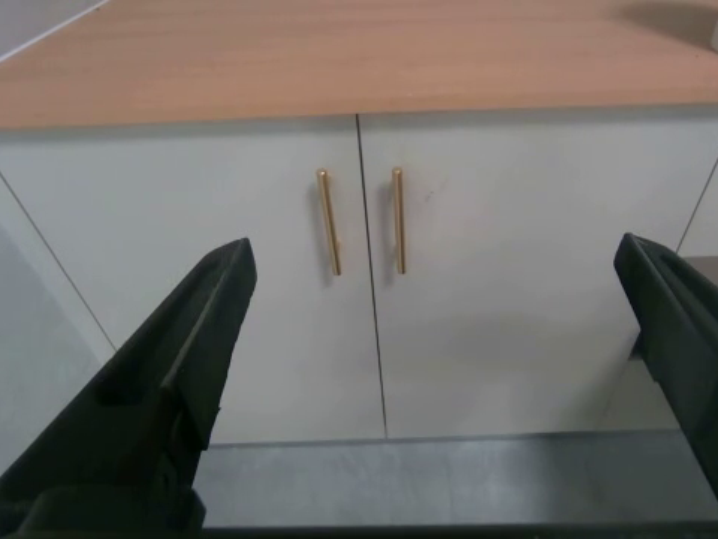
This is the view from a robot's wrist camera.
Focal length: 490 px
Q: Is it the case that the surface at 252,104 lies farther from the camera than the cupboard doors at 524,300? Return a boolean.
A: False
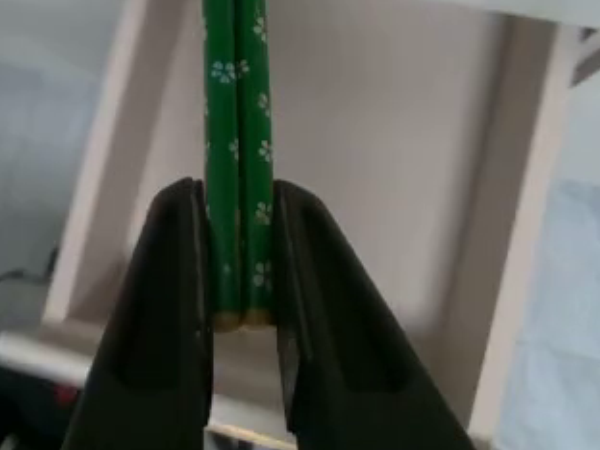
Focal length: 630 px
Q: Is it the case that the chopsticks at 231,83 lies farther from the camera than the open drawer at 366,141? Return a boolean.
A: False
